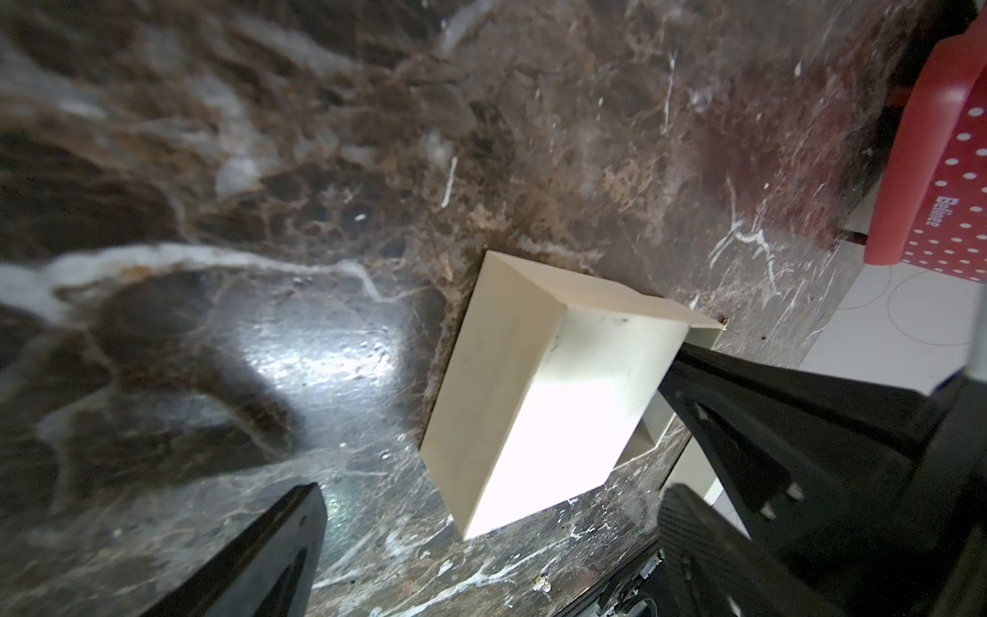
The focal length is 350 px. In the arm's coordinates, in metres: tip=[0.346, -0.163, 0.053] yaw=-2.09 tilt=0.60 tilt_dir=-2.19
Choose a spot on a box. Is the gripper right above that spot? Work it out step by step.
Box: at (553, 407)
Spot straight below the gripper: (466, 470)
Gap right in the image ≈ 0.026 m
Gap up in the image ≈ 0.016 m
Image right, in the arm's axes = (cos(yaw), sin(yaw)) = (cos(-2.09), sin(-2.09)) = (-0.496, -0.868)
Image up, in the arm's axes = (-sin(yaw), cos(yaw)) = (0.868, -0.496)
Move = gap right × image right + gap up × image up = 0.026 × (-0.496, -0.868) + 0.016 × (0.868, -0.496) = (0.001, -0.031) m
Goal = tip + move = (0.346, -0.163) + (0.001, -0.031) = (0.347, -0.194) m
Distance to move = √(0.001² + (-0.031)²) = 0.031 m
Lined up (within 0.02 m)? 0.031 ≥ 0.02, so no
